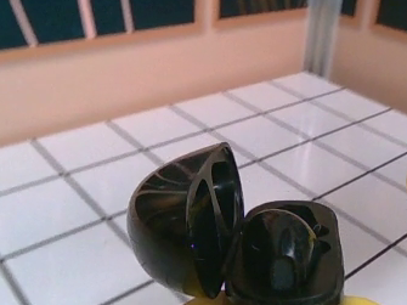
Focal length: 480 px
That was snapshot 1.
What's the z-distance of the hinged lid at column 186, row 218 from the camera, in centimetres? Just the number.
7.8

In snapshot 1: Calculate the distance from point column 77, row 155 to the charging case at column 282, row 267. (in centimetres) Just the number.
54.1

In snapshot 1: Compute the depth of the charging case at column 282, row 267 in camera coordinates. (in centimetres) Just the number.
7.6

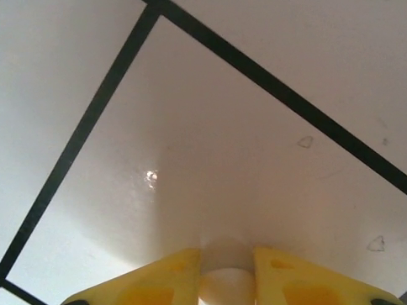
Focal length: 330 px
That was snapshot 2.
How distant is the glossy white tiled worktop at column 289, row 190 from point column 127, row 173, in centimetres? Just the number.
4.3

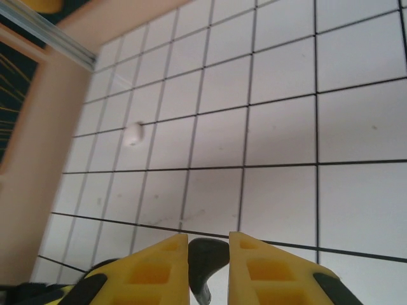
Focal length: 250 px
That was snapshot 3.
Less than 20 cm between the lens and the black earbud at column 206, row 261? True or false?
True.

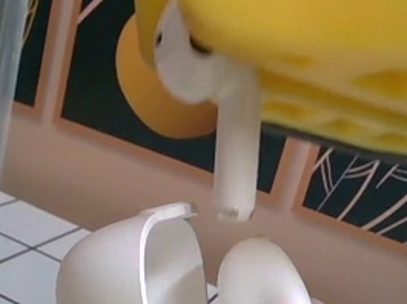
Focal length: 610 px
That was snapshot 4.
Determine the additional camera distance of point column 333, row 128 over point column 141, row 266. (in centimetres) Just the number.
3.3

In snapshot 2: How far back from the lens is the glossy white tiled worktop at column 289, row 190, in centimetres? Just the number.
8.5

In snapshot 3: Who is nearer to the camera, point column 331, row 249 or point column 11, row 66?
point column 331, row 249

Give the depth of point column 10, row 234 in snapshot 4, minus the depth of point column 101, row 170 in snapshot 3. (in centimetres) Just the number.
15.5

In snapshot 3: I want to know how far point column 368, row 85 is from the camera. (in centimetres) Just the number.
30.7

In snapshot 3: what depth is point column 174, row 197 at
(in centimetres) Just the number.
41.8

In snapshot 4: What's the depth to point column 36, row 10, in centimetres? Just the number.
83.0

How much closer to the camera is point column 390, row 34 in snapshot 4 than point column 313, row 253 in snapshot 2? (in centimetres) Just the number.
2.4

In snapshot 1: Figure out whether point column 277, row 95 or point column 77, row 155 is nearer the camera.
point column 77, row 155

